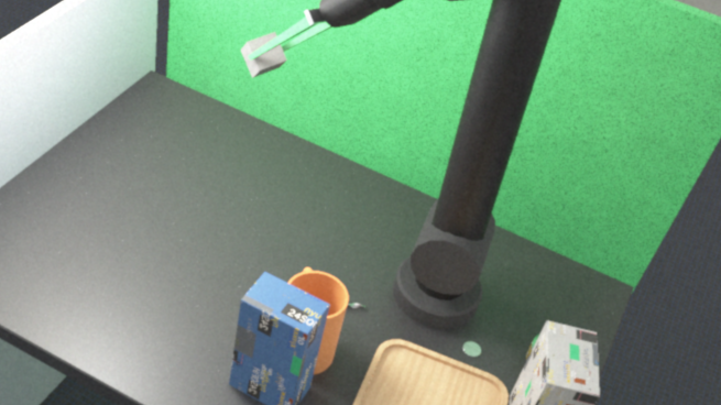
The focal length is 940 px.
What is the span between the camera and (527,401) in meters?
1.148

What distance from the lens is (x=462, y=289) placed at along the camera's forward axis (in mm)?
1269

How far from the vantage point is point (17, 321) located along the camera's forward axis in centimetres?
119.6

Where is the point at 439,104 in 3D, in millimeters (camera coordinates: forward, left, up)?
(1527, -127, 159)

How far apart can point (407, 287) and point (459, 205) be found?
0.578 ft

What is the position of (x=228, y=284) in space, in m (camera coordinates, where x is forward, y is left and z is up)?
(1.311, 0.186, -0.115)

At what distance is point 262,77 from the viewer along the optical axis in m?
1.657

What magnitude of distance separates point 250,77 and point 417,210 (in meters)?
0.407

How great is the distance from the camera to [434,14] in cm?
144.1

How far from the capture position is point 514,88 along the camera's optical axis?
1082 mm

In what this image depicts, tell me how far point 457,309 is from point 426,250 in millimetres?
116

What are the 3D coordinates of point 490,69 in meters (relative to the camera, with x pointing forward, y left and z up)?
(1.076, -0.146, 0.150)

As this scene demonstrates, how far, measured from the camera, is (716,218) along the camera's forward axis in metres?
2.618

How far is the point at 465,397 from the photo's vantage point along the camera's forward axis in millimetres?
1239

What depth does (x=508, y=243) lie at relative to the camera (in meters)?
1.482
